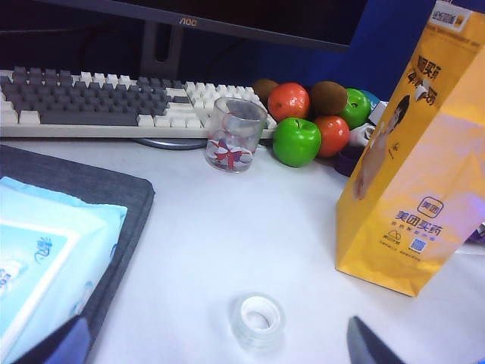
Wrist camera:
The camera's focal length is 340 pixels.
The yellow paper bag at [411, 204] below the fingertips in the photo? No.
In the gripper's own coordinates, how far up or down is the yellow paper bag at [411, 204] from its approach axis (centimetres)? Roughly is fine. You'd move 10 centimetres down.
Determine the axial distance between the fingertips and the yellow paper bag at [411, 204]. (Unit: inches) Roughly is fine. Still 9 inches.
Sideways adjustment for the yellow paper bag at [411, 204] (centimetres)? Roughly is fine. Looks like 17 centimetres to the right.
